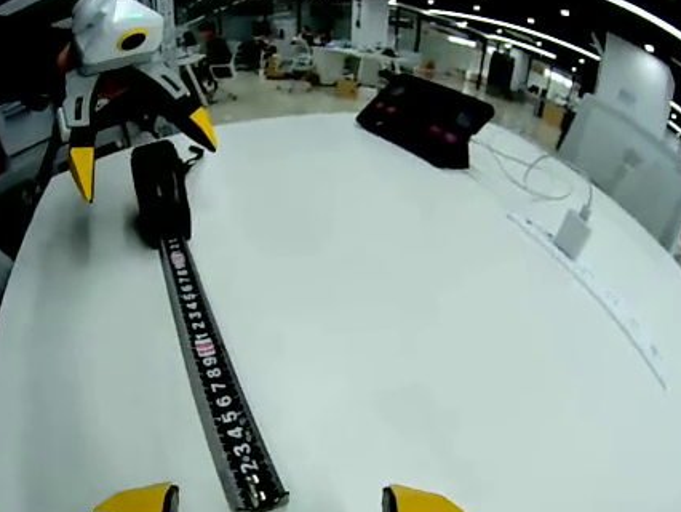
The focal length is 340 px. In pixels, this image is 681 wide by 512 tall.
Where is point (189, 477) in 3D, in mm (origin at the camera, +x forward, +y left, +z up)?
(132, 74, -111)

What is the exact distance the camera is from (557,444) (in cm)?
17.4

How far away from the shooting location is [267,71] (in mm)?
4154

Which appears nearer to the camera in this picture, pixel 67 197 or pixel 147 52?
pixel 147 52

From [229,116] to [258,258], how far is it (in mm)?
2957

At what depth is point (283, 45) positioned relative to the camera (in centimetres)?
406.3

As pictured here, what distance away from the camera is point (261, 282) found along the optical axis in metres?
0.25

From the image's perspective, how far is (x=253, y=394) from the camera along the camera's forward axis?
17.8 centimetres

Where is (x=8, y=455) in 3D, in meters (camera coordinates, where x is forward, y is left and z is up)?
(0.104, 0.202, -0.113)

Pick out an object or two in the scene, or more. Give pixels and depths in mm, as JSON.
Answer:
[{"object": "blade", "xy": [207, 368], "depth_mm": 176}, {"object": "case", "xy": [155, 178], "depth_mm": 257}]

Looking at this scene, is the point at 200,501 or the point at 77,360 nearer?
the point at 200,501

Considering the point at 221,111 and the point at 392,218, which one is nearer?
the point at 392,218

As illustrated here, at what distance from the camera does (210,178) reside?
39.0cm

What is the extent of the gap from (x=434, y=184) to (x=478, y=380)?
29.6 cm

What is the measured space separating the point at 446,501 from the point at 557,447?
15.7cm

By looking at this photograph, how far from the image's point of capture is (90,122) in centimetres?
21.5

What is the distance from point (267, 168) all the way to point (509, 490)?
41.2 centimetres

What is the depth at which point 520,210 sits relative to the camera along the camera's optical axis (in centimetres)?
44.1
